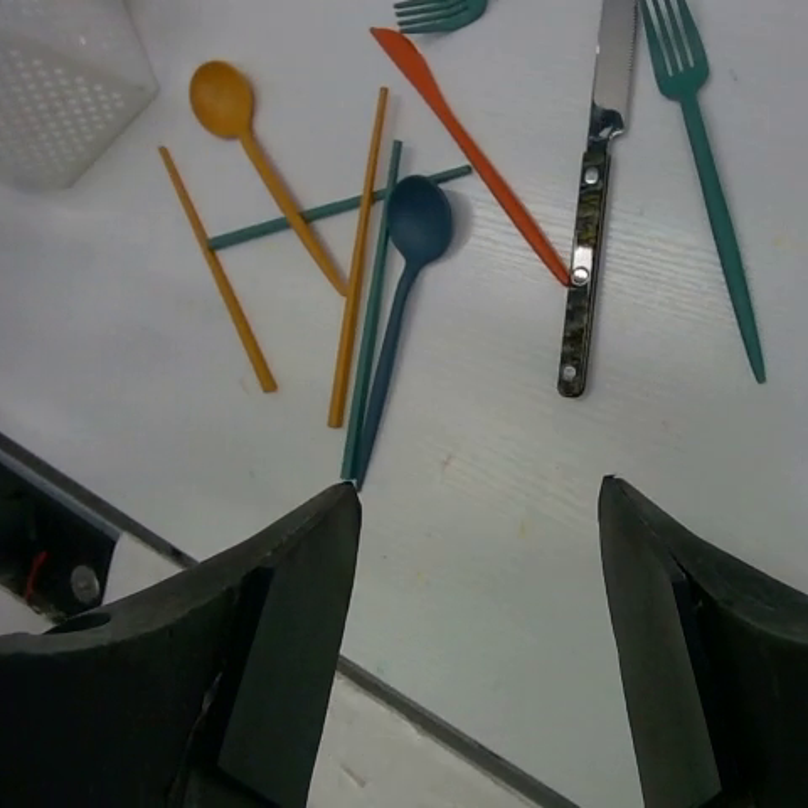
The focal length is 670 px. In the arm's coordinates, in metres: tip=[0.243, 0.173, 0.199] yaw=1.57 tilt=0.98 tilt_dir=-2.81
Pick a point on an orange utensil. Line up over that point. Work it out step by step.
Orange utensil: pixel (394, 42)
Where the gripper would land: (659, 460)
Offset right in the picture ~ -0.132 m
Offset up in the picture ~ 0.225 m
Picture right, in the arm's axes = (cos(yaw), sin(yaw)) = (cos(1.57), sin(1.57)) = (0.001, 1.000)
Picture up, in the arm's axes = (-sin(yaw), cos(yaw)) = (-1.000, 0.001)
Move = offset right * picture right + offset up * picture up = -0.132 * (0.001, 1.000) + 0.225 * (-1.000, 0.001) = (-0.225, -0.132) m
Target = tip + move = (0.243, 0.173) + (-0.225, -0.132) = (0.018, 0.041) m
Length of the move = sqrt((-0.225)**2 + (-0.132)**2) = 0.261 m
Lined up before the move (within 0.02 m)? 0.261 >= 0.02, so no
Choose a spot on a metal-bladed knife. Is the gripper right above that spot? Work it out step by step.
Metal-bladed knife: pixel (611, 88)
Where the gripper would land: (659, 460)
Offset right in the picture ~ -0.014 m
Offset up in the picture ~ 0.173 m
Picture right, in the arm's axes = (cos(yaw), sin(yaw)) = (cos(1.57), sin(1.57)) = (0.001, 1.000)
Picture up, in the arm's axes = (-sin(yaw), cos(yaw)) = (-1.000, 0.001)
Move = offset right * picture right + offset up * picture up = -0.014 * (0.001, 1.000) + 0.173 * (-1.000, 0.001) = (-0.173, -0.014) m
Target = tip + move = (0.243, 0.173) + (-0.173, -0.014) = (0.070, 0.159) m
Length of the move = sqrt((-0.173)**2 + (-0.014)**2) = 0.174 m
Lined up (within 0.02 m)? 0.174 >= 0.02, so no
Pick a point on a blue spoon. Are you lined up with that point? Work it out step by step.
Blue spoon: pixel (418, 209)
Where the gripper would land: (659, 460)
Offset right in the picture ~ -0.115 m
Offset up in the picture ~ 0.129 m
Picture right, in the arm's axes = (cos(yaw), sin(yaw)) = (cos(1.57), sin(1.57)) = (0.001, 1.000)
Picture up, in the arm's axes = (-sin(yaw), cos(yaw)) = (-1.000, 0.001)
Move = offset right * picture right + offset up * picture up = -0.115 * (0.001, 1.000) + 0.129 * (-1.000, 0.001) = (-0.129, -0.115) m
Target = tip + move = (0.243, 0.173) + (-0.129, -0.115) = (0.114, 0.058) m
Length of the move = sqrt((-0.129)**2 + (-0.115)**2) = 0.173 m
Lined up (within 0.02 m)? 0.173 >= 0.02, so no
